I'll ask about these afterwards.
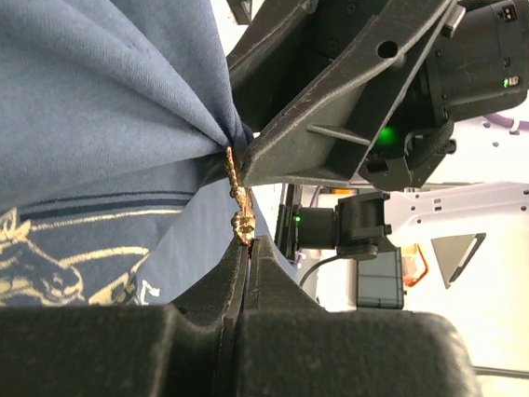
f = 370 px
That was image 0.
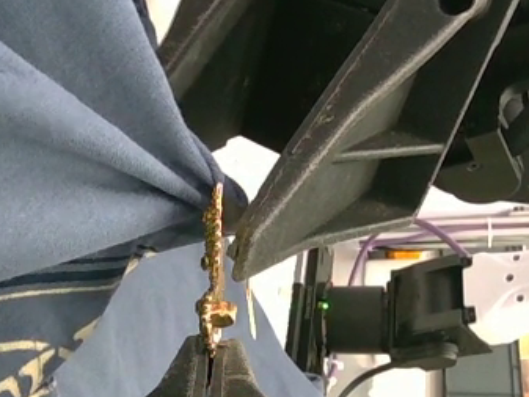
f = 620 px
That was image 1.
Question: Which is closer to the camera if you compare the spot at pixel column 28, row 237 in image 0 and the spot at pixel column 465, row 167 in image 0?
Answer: spot at pixel column 28, row 237 in image 0

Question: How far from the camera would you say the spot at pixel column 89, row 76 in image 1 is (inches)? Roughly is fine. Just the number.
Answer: 5

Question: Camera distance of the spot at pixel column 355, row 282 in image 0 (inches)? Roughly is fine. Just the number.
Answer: 80

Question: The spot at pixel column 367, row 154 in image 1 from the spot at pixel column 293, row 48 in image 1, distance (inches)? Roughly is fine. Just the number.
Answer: 2

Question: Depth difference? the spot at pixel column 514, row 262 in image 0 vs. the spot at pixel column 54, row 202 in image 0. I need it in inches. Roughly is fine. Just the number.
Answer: 75

